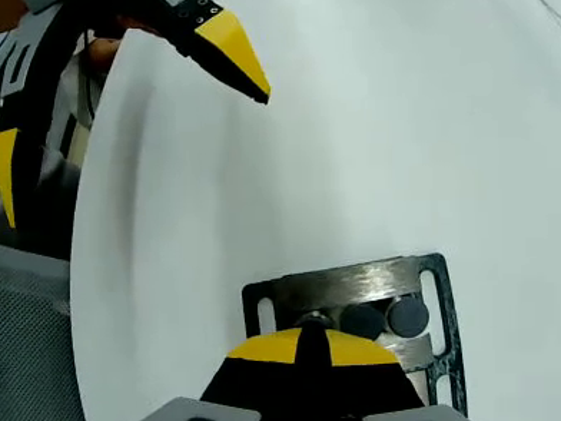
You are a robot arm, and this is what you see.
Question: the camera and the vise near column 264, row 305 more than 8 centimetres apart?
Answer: Yes

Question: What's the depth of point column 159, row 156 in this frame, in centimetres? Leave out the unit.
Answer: 25.6

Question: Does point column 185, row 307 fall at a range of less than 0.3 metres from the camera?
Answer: Yes

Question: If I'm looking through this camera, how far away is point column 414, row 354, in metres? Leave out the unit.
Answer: 0.132

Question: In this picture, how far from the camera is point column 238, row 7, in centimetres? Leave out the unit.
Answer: 31.0

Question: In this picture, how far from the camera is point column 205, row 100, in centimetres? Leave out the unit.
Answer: 26.7

